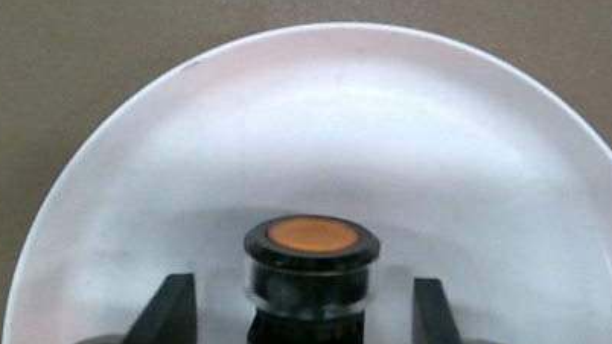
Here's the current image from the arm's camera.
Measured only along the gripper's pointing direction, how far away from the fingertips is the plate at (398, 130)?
Along where the gripper points, the separation between its tips and the plate is 1.2cm.
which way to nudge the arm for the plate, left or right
To center on the plate, the arm must translate right.
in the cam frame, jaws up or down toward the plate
To line up on the plate, the camera view shows the gripper should go up.
